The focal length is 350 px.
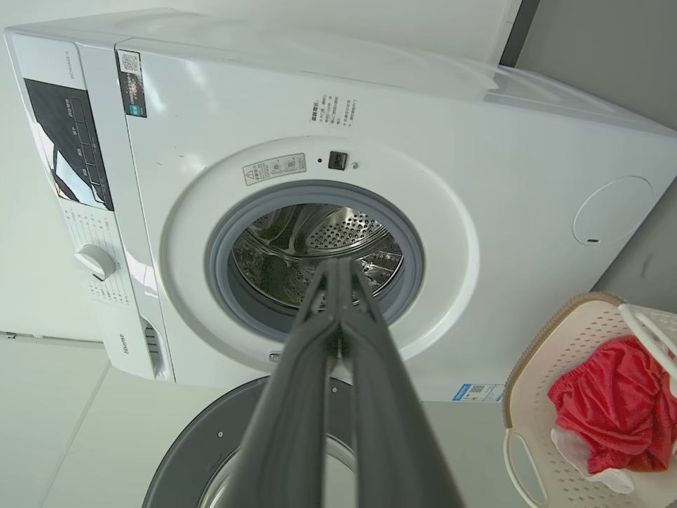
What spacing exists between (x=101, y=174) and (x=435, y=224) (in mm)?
448

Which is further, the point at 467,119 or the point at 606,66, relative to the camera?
the point at 606,66

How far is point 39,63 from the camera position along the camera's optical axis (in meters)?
0.350

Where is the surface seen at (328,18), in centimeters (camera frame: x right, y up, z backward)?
(-2.4, 56.5, -82.2)

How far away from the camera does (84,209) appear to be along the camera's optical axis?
1.524 ft

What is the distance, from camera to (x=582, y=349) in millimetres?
528

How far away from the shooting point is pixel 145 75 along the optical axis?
35.1 cm

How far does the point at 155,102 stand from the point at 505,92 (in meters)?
0.434

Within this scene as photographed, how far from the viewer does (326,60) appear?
43.1 cm

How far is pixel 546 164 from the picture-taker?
43.6 centimetres

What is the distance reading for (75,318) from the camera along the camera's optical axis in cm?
133.8

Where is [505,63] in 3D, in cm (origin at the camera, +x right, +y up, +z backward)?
(43.4, 49.7, -89.7)

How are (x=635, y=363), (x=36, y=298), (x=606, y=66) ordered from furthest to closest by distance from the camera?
(x=36, y=298) > (x=606, y=66) > (x=635, y=363)

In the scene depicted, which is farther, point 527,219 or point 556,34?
point 556,34

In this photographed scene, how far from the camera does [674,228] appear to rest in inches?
19.24

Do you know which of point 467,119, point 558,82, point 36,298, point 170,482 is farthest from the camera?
point 36,298

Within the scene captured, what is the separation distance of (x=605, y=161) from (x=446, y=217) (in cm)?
20.9

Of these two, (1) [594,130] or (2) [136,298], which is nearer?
(1) [594,130]

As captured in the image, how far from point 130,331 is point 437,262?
53.5cm

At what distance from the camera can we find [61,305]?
1283mm

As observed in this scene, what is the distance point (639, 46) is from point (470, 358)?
61.4 centimetres

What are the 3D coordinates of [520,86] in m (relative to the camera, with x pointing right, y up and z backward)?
(0.292, 0.270, -0.554)

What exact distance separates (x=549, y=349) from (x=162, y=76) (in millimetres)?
635
